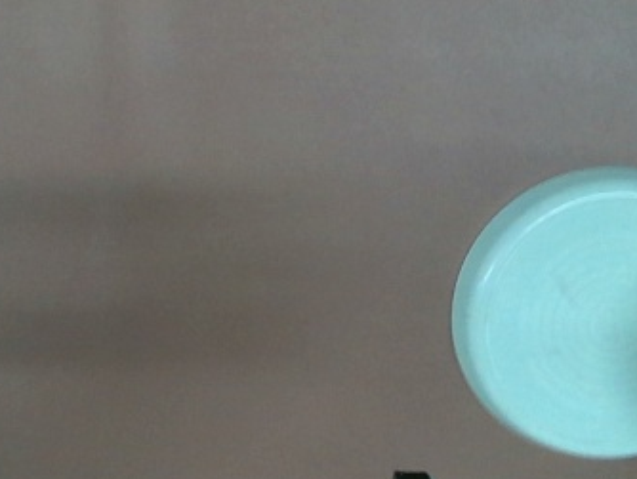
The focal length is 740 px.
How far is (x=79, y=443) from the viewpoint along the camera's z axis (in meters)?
0.484

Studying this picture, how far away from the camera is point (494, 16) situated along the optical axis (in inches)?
17.55

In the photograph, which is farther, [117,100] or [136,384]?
[136,384]

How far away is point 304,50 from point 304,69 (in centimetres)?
1.1

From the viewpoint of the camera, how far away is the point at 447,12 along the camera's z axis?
1.457 feet

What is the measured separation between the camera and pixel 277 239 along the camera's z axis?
1.524 feet

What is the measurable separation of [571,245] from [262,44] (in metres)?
0.216

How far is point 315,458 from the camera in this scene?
492mm

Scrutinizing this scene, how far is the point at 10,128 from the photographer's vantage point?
44.5 cm

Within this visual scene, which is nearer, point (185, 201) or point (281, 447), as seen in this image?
point (185, 201)

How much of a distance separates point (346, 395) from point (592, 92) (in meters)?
0.238

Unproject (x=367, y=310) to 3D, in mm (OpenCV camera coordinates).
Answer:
(29, 44, 475)

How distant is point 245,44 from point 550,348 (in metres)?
0.257

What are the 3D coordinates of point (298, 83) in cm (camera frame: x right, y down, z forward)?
(-1.3, -9.5, 44.8)

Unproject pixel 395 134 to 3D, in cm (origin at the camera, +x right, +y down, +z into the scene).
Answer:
(4.5, -6.4, 45.6)

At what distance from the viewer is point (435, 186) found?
46.3cm

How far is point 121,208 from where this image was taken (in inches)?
18.00

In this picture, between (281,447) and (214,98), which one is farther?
(281,447)

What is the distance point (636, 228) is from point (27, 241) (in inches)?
14.48

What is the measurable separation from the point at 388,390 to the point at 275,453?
0.277ft

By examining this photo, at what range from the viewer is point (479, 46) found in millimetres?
449
